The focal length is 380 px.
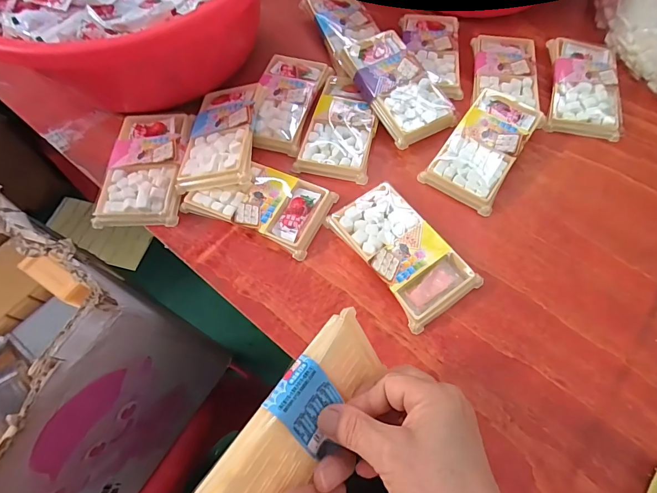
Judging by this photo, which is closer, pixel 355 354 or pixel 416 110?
pixel 355 354

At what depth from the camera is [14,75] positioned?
47.3 cm

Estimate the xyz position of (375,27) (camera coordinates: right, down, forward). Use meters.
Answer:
(0.060, -0.272, 0.473)

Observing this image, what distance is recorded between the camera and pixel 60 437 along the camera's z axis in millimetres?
361

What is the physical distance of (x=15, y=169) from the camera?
107.5 centimetres

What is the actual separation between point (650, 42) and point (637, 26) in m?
0.03

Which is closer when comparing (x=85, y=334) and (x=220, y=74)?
(x=85, y=334)

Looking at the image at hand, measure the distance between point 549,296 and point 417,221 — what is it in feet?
0.44

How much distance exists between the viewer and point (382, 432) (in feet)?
0.69

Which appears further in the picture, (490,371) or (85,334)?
(85,334)

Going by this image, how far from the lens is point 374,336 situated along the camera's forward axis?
0.32 m

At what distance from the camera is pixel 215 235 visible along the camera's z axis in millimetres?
380

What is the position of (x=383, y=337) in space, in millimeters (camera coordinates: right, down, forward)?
(48, 77, 324)

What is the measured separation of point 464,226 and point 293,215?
0.17 metres

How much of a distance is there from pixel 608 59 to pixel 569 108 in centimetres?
9.4

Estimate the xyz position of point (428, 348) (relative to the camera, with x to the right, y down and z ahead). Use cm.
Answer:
(8.5, 8.6, 31.7)

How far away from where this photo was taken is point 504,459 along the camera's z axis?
0.28 metres

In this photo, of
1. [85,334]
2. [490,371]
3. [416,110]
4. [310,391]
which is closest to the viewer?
[310,391]

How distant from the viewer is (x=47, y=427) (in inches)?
13.54

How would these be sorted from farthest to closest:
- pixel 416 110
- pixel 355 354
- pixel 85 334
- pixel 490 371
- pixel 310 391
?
pixel 416 110, pixel 85 334, pixel 490 371, pixel 355 354, pixel 310 391

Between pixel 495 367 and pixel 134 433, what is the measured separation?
405 mm

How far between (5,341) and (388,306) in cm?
52.2

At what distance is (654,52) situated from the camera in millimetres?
387
